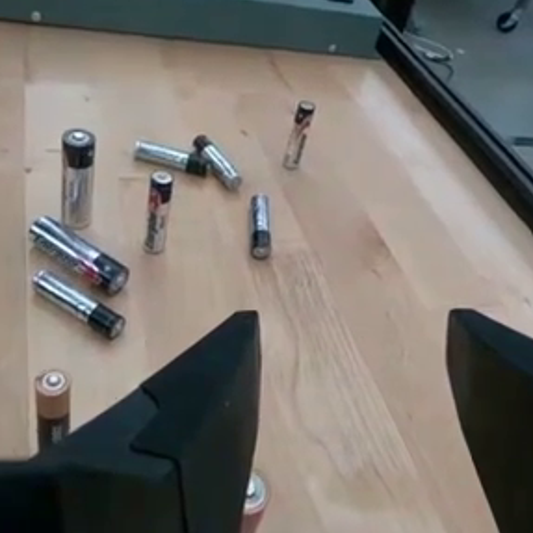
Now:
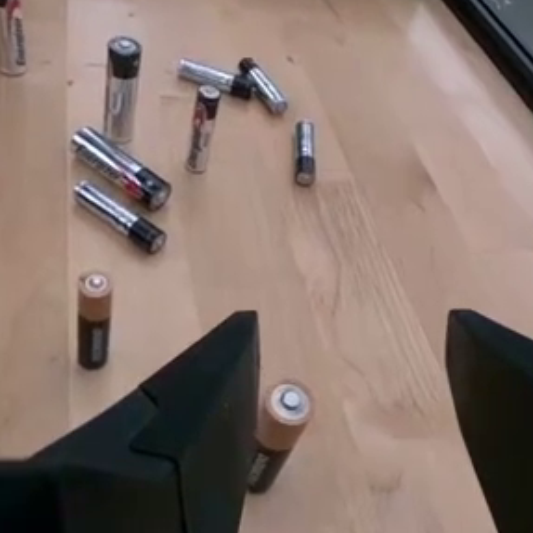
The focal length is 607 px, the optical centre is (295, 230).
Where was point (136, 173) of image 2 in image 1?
[94, 259]
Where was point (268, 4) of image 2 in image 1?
[221, 80]
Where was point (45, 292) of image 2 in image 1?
[5, 387]
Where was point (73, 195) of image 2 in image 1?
[32, 286]
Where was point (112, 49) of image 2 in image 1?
[66, 141]
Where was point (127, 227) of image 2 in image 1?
[86, 314]
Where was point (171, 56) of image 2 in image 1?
[128, 138]
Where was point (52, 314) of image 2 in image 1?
[12, 412]
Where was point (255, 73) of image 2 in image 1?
[209, 150]
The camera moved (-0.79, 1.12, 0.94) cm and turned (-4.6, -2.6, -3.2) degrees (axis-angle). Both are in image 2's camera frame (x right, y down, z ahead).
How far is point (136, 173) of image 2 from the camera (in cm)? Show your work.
Same point in image 1: (94, 259)
Lens distortion: small
Corrected for the turn = (94, 259) rotated by (4.6, 2.6, 3.2) degrees = (124, 200)
Disparity in y = 200 - 173 = 27 px
Pixels from centre = 200 - 230 = -30 px
Depth = (focal length * move down - pixels from centre * move ahead) / disparity = (607 * 1.12 - (-30) * 0.94) / 27 = (679.84 - (-28.2)) / 27 = 708.04 / 27 = 26.2 cm
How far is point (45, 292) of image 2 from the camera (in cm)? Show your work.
Same point in image 1: (5, 387)
Lens distortion: small
Corrected for the turn = (5, 387) rotated by (4.6, 2.6, 3.2) degrees = (36, 318)
Disparity in y = 318 - 292 = 26 px
Pixels from centre = 318 - 230 = 88 px
Depth = (focal length * move down - pixels from centre * move ahead) / disparity = (607 * 1.12 - 88 * 0.94) / 26 = (679.84 - 82.72) / 26 = 597.12 / 26 = 23.0 cm
